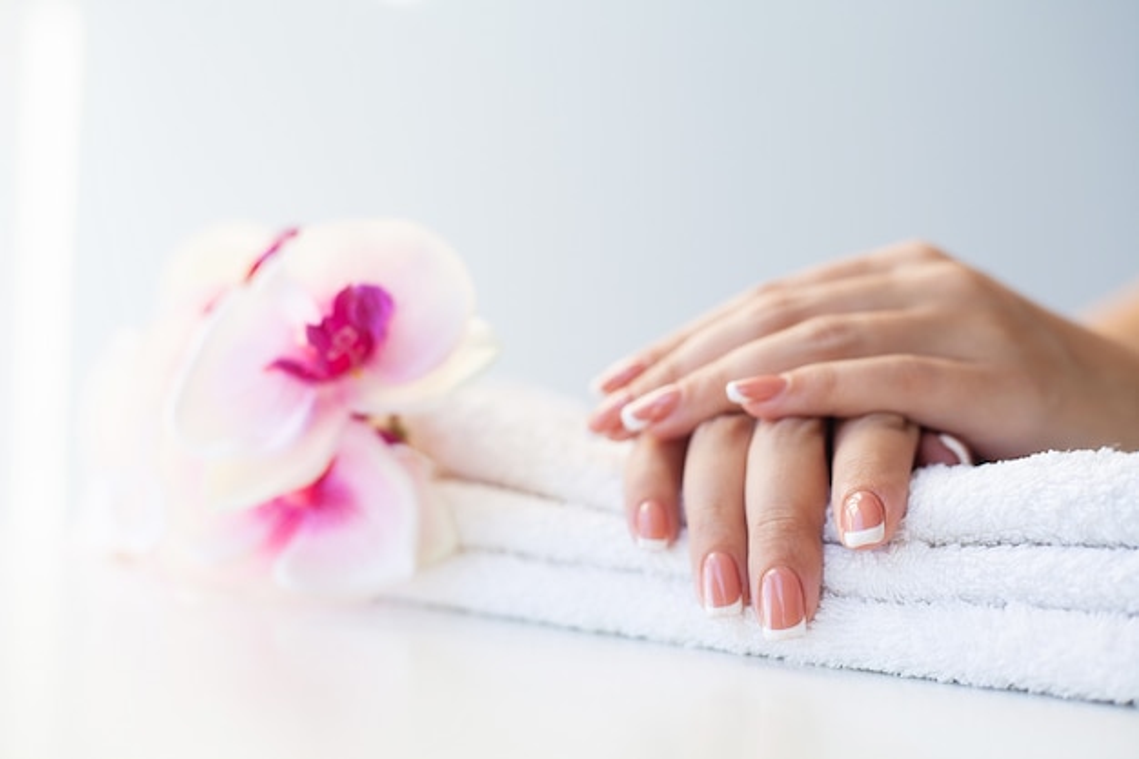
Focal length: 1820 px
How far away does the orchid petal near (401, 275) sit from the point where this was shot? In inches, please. 17.5 inches
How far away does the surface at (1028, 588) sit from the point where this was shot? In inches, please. 14.6 inches
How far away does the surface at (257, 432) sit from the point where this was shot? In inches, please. 16.9 inches
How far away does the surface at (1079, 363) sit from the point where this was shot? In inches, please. 17.6 inches
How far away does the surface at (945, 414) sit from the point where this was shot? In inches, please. 16.7 inches
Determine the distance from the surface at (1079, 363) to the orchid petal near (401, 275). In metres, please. 0.168 metres
